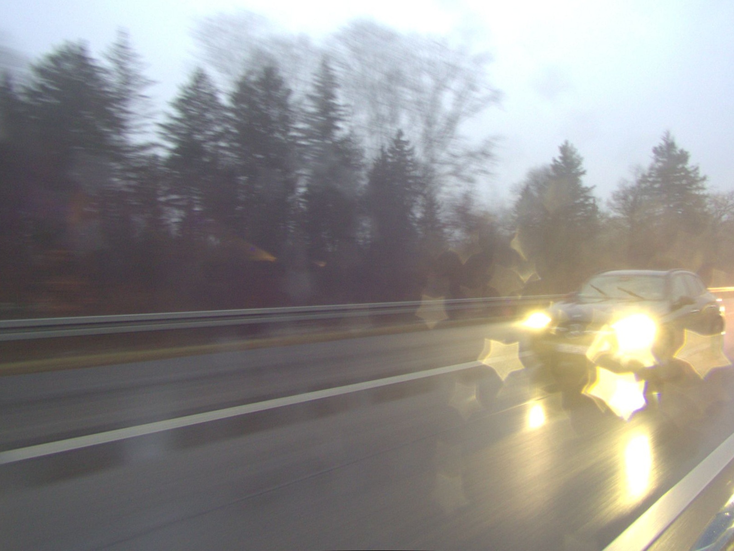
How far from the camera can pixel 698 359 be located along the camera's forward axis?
24.7 ft

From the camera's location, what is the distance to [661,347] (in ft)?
20.5

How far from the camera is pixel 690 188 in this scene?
2907 inches

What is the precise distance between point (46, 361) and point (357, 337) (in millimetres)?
5941

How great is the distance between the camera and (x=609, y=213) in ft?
197

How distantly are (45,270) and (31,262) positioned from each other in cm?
153

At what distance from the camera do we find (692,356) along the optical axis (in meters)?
7.34

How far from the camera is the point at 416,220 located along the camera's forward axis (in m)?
38.6

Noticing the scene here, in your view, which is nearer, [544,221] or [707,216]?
[544,221]

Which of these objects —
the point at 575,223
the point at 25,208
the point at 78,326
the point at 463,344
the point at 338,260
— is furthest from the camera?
the point at 338,260

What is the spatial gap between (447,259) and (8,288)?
19.2 metres

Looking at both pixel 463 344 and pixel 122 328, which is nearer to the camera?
pixel 122 328

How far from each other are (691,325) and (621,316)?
2.74 m

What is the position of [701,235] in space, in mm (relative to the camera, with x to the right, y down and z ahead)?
(54759, -6204, 72674)

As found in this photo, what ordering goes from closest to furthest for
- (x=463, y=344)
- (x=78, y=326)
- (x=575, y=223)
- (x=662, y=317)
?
(x=662, y=317) < (x=78, y=326) < (x=463, y=344) < (x=575, y=223)

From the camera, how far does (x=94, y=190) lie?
3483 cm

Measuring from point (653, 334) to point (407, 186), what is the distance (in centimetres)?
3795

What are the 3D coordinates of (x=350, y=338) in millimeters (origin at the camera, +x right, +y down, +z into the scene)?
(-376, 1406, 10652)

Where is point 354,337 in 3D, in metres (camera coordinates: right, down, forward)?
(-0.28, 1.40, 10.80)

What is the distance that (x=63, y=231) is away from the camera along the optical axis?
1128 inches

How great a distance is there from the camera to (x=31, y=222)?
18936mm

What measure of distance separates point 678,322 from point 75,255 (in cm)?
3136

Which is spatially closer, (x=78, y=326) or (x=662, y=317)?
(x=662, y=317)
